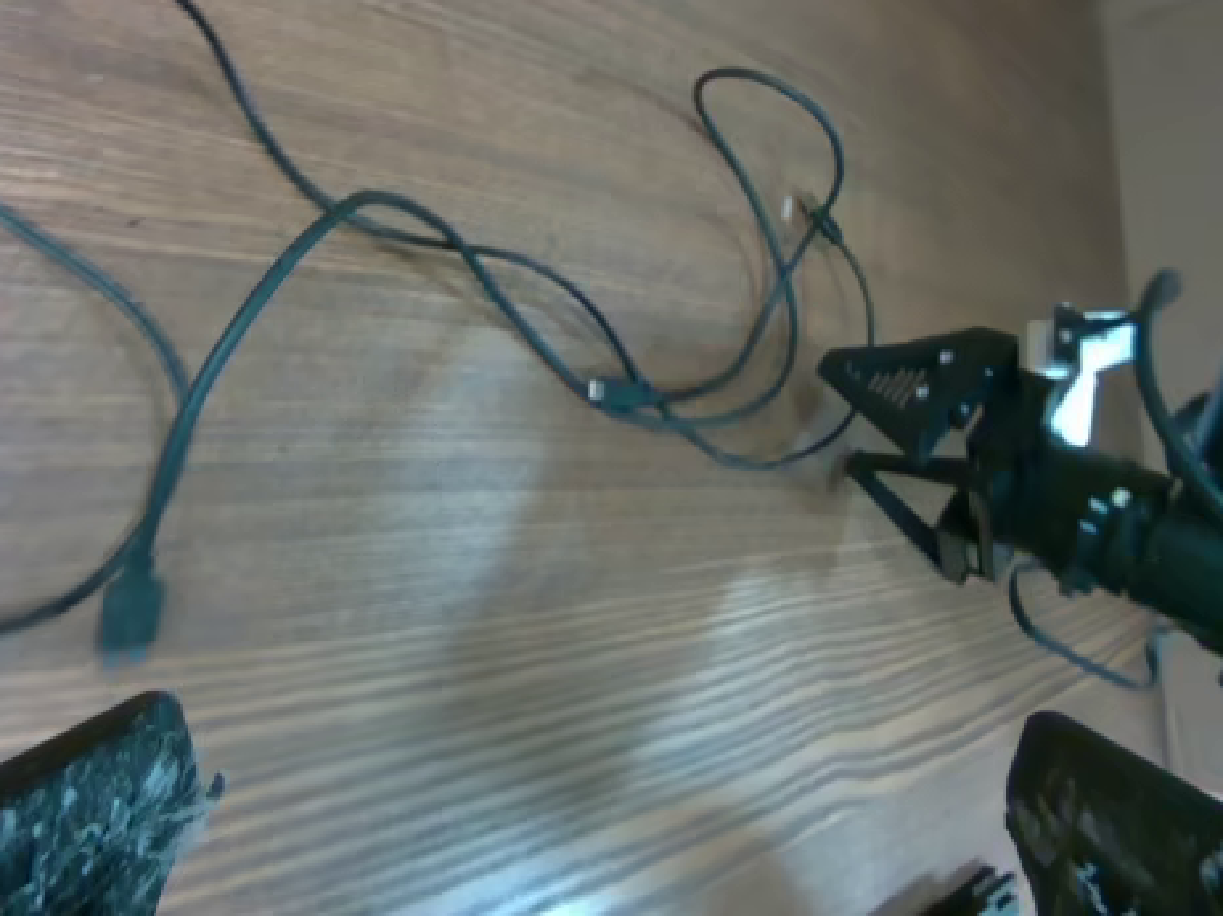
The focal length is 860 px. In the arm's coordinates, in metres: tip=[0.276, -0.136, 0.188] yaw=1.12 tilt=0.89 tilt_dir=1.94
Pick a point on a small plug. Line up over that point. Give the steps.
Small plug: pixel (131, 607)
Going straight down, the gripper lands at: (151, 630)
Gap right in the picture ~ -0.007 m
Gap up in the picture ~ 0.007 m
Picture right, in the arm's axes = (cos(yaw), sin(yaw)) = (cos(1.12), sin(1.12)) = (0.436, 0.900)
Picture up, in the arm's axes = (-sin(yaw), cos(yaw)) = (-0.900, 0.436)
Move = gap right * picture right + gap up * picture up = -0.007 * (0.436, 0.900) + 0.007 * (-0.900, 0.436) = (-0.009, -0.003) m
New position = tip + move = (0.276, -0.136) + (-0.009, -0.003) = (0.267, -0.139) m
Length of the move = sqrt((-0.009)**2 + (-0.003)**2) = 0.009 m
Lined up to begin with (within 0.02 m)? 0.009 < 0.02, so yes
